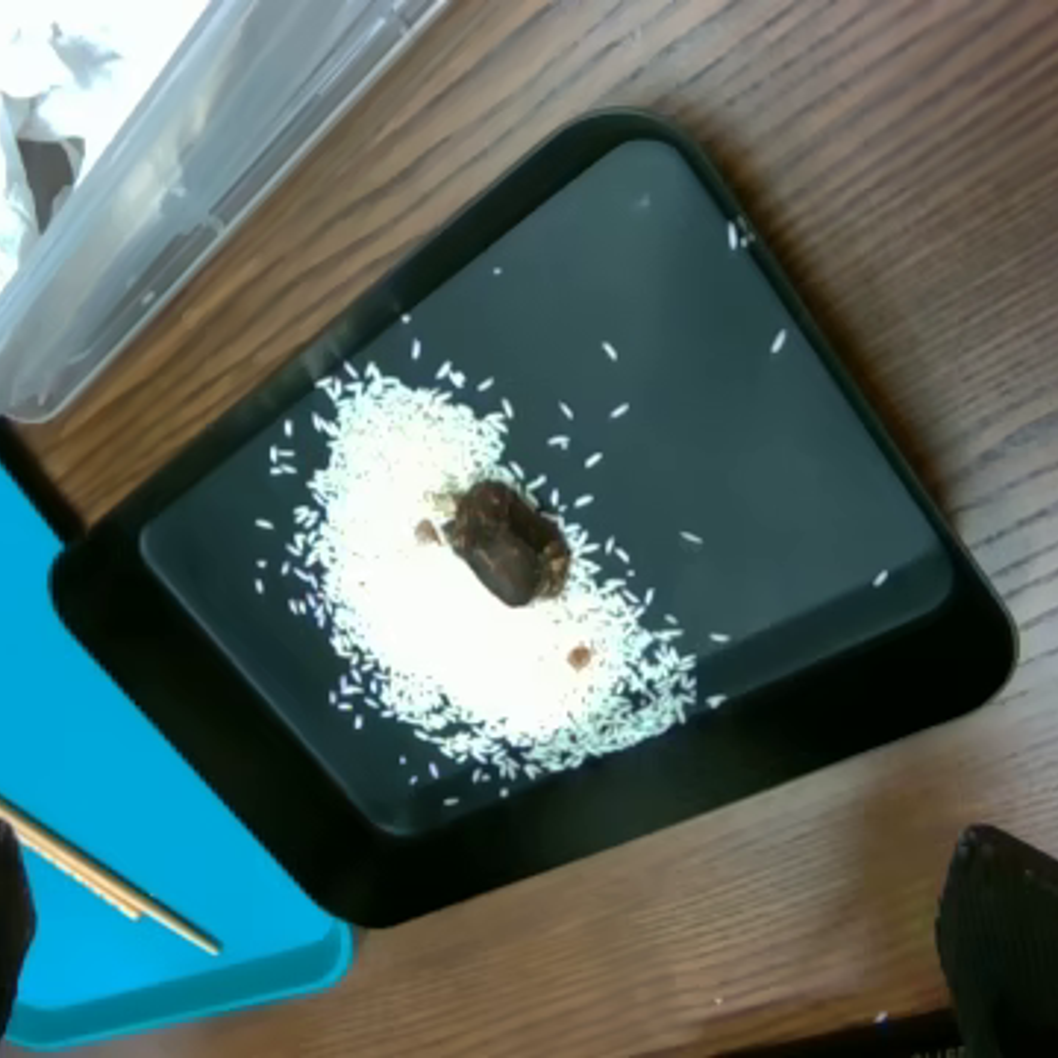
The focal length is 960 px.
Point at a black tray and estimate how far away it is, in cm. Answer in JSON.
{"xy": [601, 251], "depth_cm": 26.9}
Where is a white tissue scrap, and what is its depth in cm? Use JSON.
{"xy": [7, 72], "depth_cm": 25.8}
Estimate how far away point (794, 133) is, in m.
0.244
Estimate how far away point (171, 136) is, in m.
0.271
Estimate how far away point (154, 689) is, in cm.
35.9
